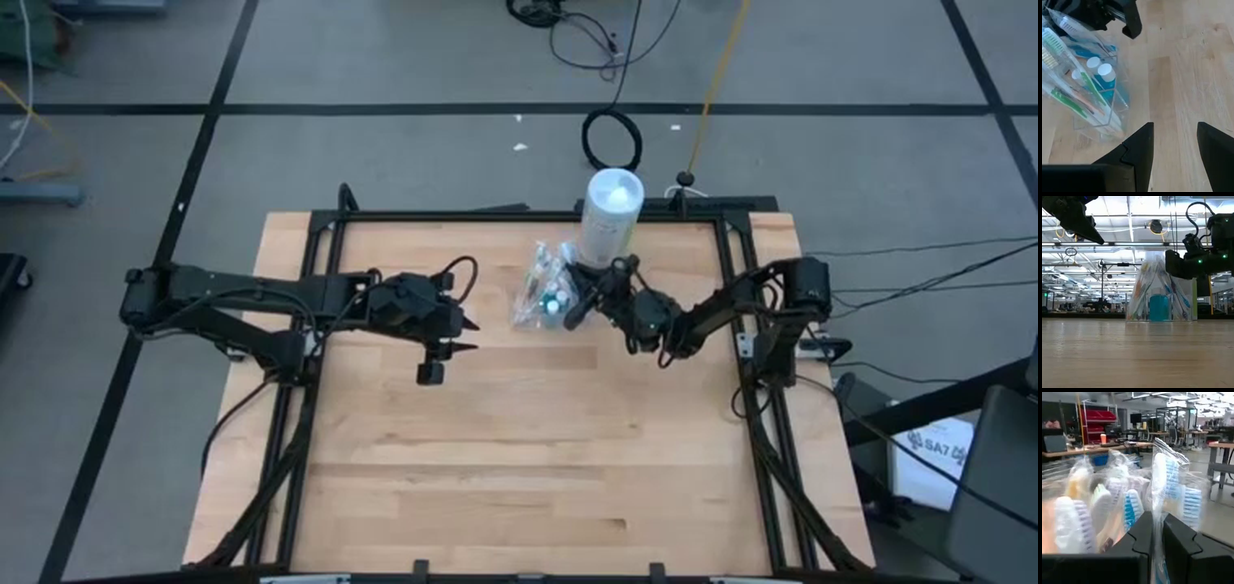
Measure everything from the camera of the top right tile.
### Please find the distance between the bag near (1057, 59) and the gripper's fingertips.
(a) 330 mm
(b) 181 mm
b

